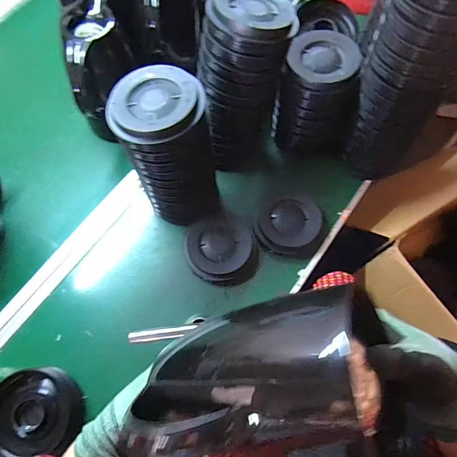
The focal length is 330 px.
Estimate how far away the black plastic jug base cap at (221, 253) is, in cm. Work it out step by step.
Opposite edges: (223, 211), (223, 286)
Physical size ≈ 12.7 cm
Apparent size = 286 − 211 = 75 px
Distance from the camera = focal length × physical size / apparent size = 330 × 12.7 / 75 = 55.9 cm
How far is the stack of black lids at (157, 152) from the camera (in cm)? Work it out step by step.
Opposite edges: (136, 69), (209, 214)
Physical size ≈ 24.9 cm
Apparent size = √((209 − 136)² + (214 − 69)²) = 162 px
Distance from the camera = focal length × physical size / apparent size = 330 × 24.9 / 162 = 50.7 cm
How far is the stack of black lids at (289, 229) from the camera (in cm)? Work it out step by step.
Opposite edges: (254, 225), (324, 225)
Physical size ≈ 12.3 cm
Apparent size = 324 − 254 = 70 px
Distance from the camera = focal length × physical size / apparent size = 330 × 12.3 / 70 = 58.0 cm
